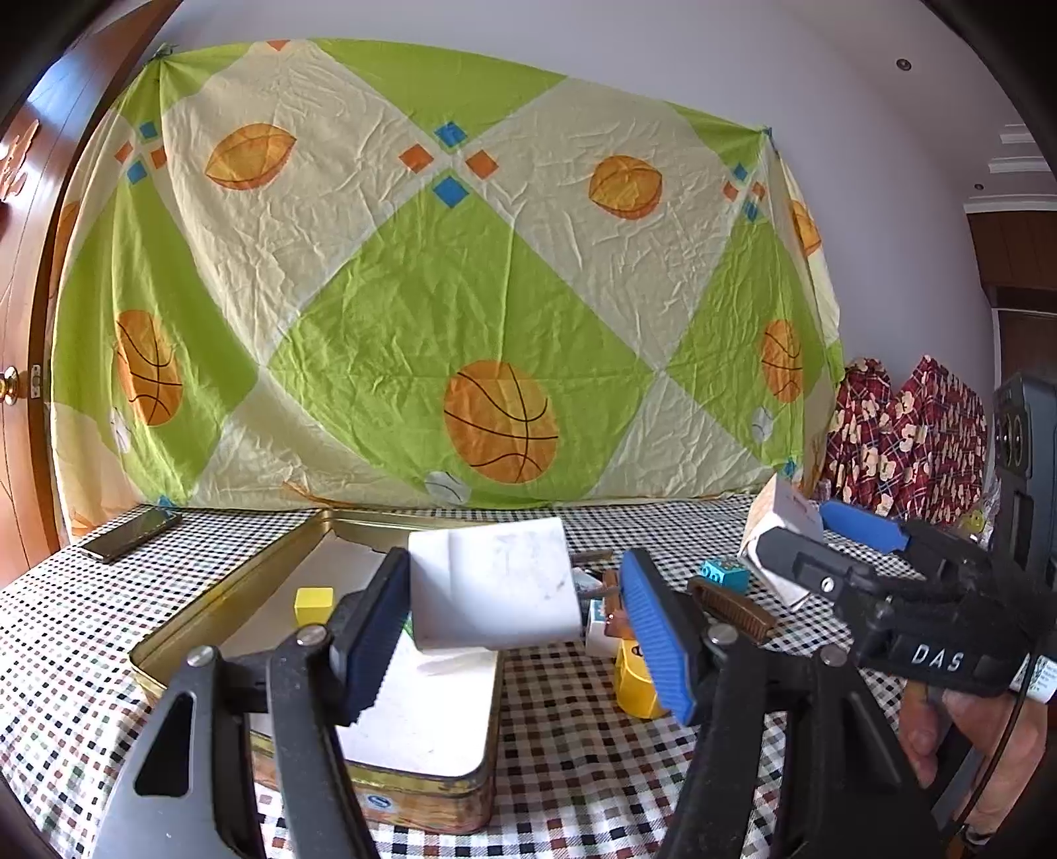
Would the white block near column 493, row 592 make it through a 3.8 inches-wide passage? yes
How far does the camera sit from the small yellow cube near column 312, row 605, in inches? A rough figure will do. around 10 inches
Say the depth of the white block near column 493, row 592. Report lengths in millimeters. around 106 millimeters
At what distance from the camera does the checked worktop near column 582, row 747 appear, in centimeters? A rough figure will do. around 17 centimeters
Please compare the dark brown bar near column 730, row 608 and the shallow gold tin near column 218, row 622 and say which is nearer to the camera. the shallow gold tin
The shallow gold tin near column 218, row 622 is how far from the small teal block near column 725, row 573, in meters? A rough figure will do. around 0.41 meters
